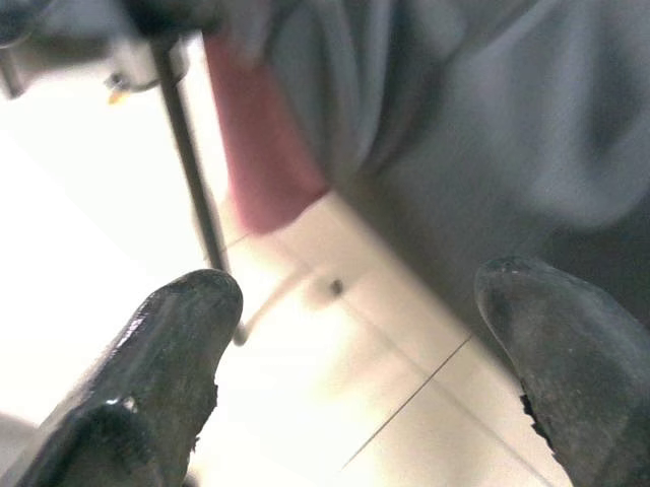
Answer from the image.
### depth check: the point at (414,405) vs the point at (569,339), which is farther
the point at (414,405)

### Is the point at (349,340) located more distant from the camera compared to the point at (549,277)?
yes

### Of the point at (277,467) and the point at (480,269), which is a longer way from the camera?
the point at (277,467)

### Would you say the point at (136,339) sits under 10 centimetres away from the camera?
yes

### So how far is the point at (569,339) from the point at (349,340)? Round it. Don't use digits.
seventy-six centimetres

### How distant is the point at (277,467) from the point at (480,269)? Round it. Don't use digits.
sixty-five centimetres

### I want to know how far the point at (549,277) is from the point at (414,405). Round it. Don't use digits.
seventy-two centimetres

